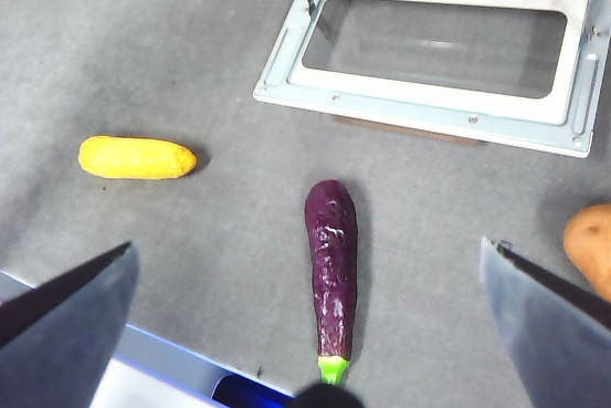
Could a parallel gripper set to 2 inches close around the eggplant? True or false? true
